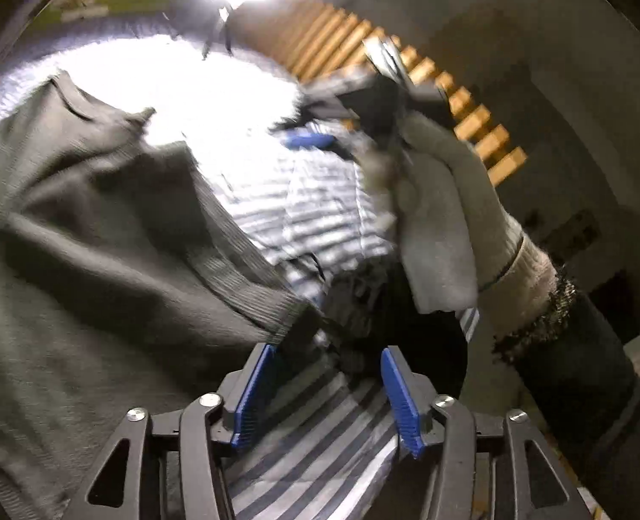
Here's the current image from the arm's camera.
[INFO] the spot at (311, 204) distance from viewpoint: 38.7 cm
[INFO] the spot at (233, 468) depth value: 14.6 cm
[INFO] camera-to-spot at (230, 62) distance: 55.6 cm
[INFO] the spot at (292, 156) depth: 43.0 cm
